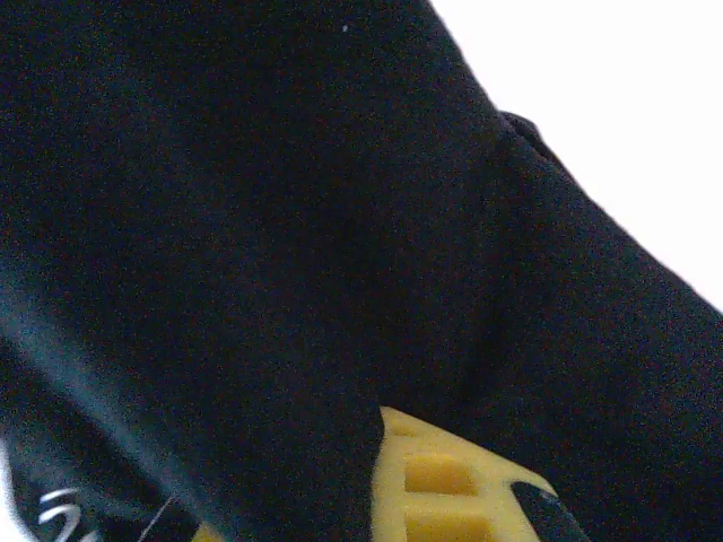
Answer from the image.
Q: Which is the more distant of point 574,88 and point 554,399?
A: point 574,88
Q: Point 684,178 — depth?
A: approximately 0.266 m
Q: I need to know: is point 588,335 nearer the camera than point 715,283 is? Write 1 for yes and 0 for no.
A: 1
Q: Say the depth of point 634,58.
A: approximately 0.302 m
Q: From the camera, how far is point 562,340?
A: approximately 0.120 m
